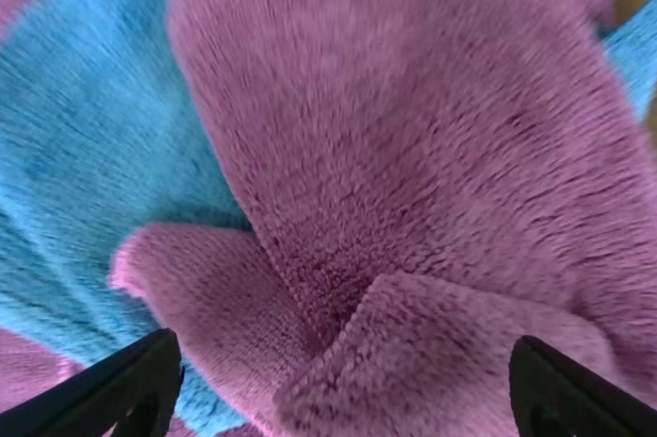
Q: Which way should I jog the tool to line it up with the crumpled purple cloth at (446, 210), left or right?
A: right
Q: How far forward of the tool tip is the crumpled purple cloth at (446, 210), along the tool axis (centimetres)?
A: 5.2 cm
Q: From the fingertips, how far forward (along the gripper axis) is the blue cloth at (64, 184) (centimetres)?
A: 4.4 cm
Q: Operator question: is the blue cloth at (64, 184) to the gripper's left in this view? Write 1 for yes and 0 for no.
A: 1
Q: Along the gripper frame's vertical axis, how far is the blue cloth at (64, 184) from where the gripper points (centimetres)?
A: 3.0 cm up
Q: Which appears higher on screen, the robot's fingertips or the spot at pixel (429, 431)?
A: the robot's fingertips
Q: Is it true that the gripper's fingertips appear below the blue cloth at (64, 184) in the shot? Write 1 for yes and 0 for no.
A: 1
